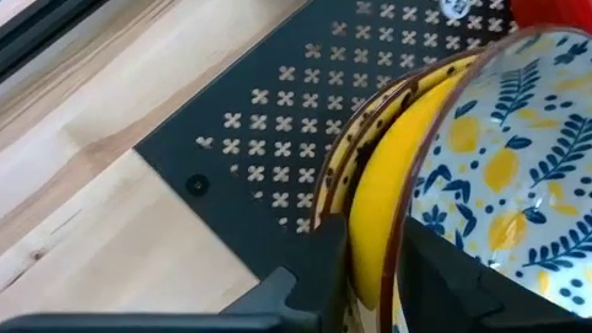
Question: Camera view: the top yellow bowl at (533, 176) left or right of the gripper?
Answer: Right, that's it.

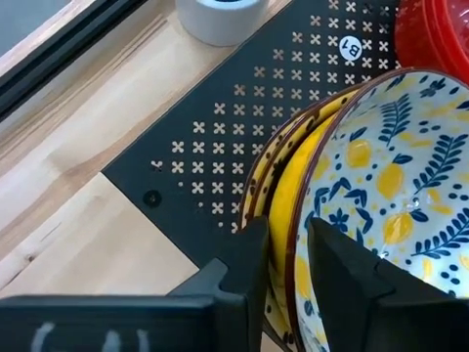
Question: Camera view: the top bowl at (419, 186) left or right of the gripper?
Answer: Right, that's it.

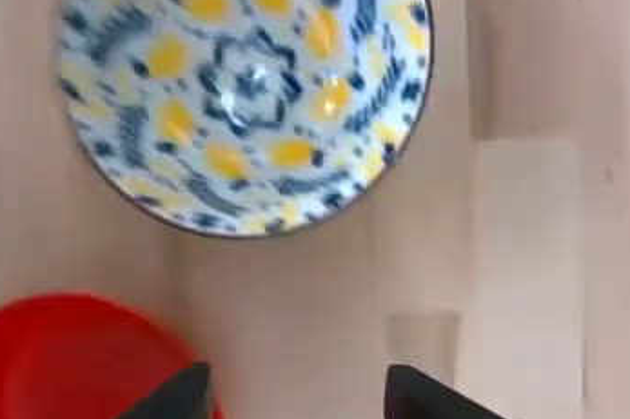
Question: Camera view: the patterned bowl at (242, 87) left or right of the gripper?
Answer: Left, that's it.

